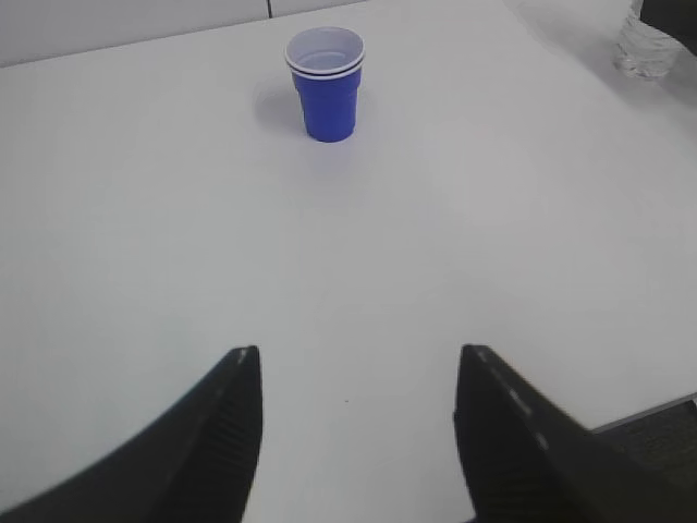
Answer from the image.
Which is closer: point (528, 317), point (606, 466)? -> point (606, 466)
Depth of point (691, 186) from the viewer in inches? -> 18.6
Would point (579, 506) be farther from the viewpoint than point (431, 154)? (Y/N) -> N
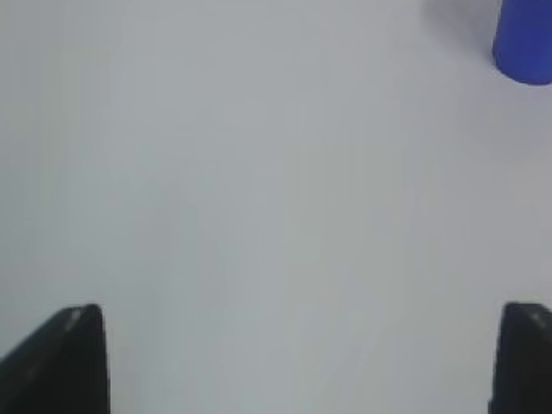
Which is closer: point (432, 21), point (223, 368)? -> point (223, 368)
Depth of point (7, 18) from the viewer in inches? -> 20.3
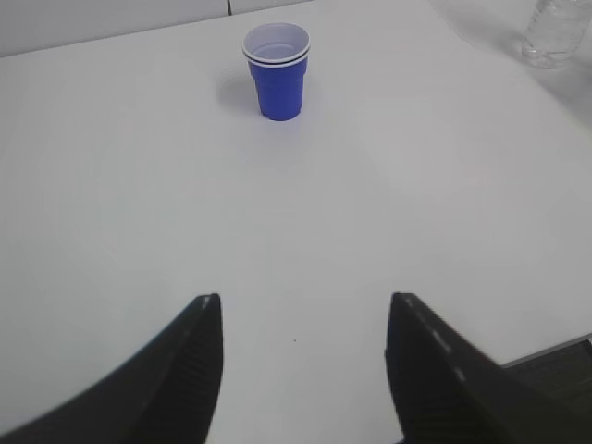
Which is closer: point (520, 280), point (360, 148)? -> point (520, 280)
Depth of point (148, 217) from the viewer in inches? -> 17.4
